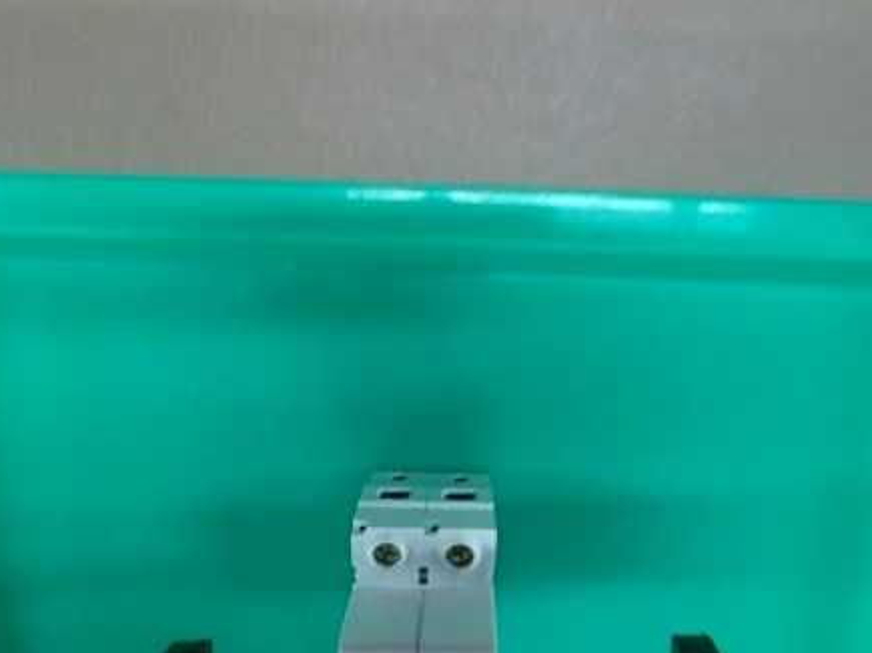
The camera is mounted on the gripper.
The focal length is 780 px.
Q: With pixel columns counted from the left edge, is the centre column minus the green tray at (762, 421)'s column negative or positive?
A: Negative
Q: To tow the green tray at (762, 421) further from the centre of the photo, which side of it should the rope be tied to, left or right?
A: Right
